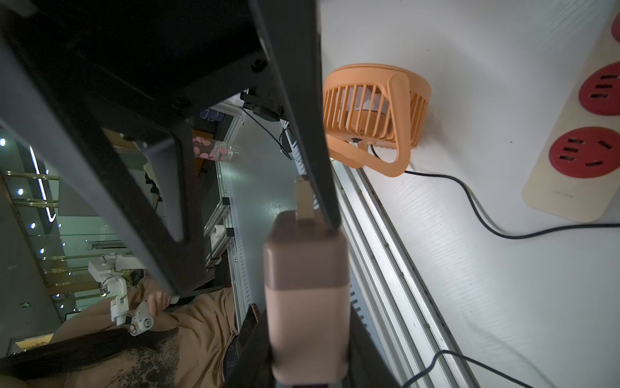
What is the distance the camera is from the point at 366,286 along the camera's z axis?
33.4 centimetres

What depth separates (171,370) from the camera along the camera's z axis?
66.9cm

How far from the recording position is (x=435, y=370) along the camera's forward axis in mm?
255

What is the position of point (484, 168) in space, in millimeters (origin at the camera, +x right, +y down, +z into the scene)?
(193, -22, 235)

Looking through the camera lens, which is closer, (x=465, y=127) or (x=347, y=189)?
(x=465, y=127)

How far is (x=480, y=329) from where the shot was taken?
0.23m

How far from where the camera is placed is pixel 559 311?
18.9 centimetres

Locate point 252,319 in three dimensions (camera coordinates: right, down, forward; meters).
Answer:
(-0.145, 0.319, 0.575)

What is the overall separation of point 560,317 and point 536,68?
0.21 meters

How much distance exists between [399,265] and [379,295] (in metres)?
0.06

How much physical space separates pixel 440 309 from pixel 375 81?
0.25m

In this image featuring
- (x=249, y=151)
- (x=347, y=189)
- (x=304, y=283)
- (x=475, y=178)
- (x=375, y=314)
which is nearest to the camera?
(x=304, y=283)

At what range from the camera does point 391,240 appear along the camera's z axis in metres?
0.31

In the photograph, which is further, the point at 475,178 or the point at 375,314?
the point at 375,314

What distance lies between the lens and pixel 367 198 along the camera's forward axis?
0.35 metres

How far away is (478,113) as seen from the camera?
24.2 cm

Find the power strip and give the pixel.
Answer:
(567, 188)

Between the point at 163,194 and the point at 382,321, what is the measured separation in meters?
0.32
